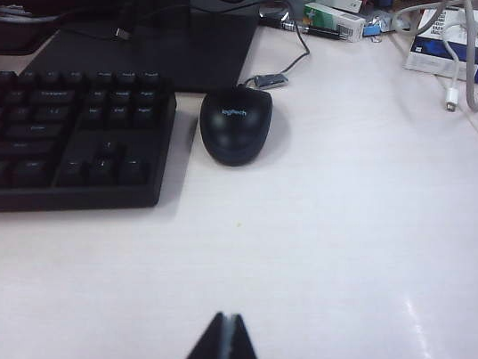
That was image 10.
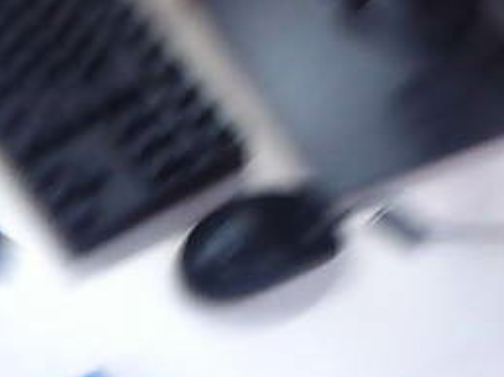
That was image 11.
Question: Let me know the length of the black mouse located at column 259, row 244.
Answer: 10.5 cm.

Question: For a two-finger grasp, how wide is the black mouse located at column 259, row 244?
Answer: 6.1 cm.

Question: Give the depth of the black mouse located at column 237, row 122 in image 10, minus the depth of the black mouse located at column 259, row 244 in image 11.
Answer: -21.4 cm.

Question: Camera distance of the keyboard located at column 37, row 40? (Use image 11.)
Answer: 60.2 cm.

